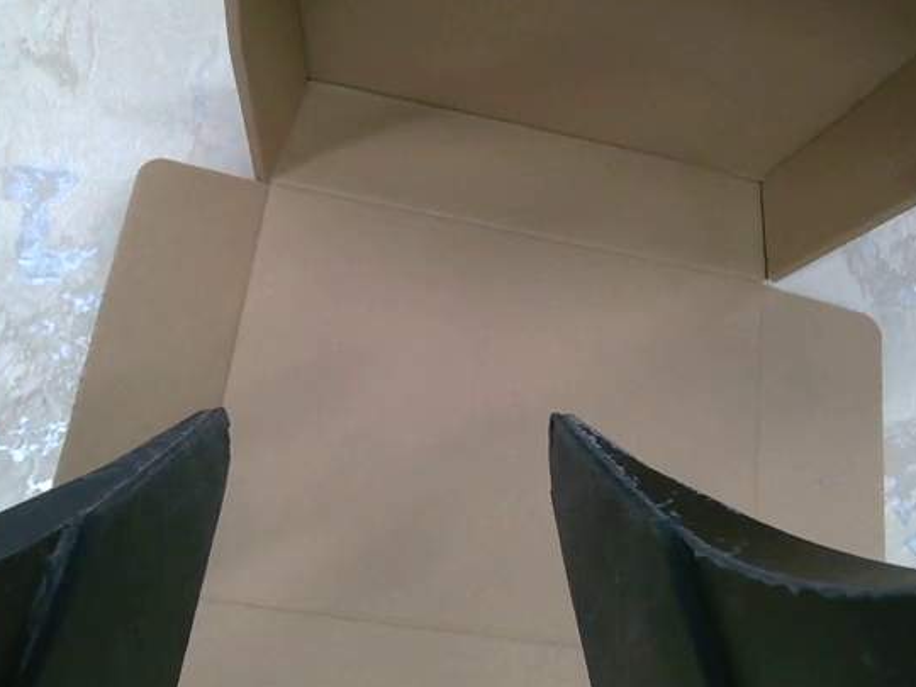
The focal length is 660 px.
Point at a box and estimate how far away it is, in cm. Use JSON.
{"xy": [550, 133], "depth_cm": 34.0}
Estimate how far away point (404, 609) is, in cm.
27.5
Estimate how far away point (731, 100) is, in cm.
29.2
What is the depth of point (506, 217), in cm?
32.5
